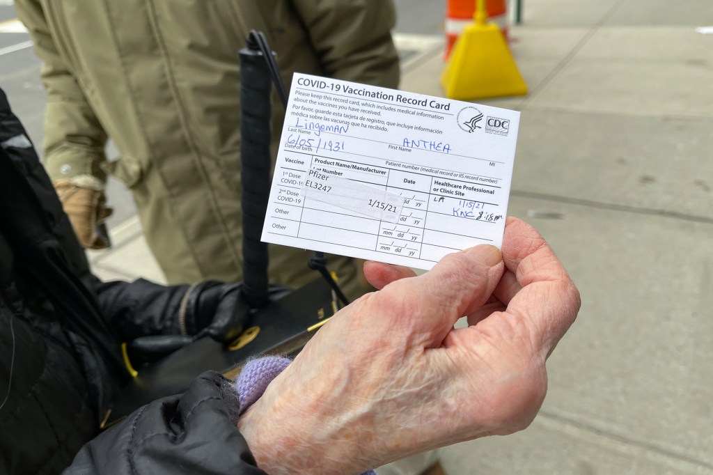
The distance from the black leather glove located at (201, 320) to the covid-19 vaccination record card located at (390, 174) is 179 millimeters.
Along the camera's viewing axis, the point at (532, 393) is 255 millimeters out.
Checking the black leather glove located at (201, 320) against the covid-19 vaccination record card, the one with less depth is the covid-19 vaccination record card.
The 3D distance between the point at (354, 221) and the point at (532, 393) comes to 106 millimeters.
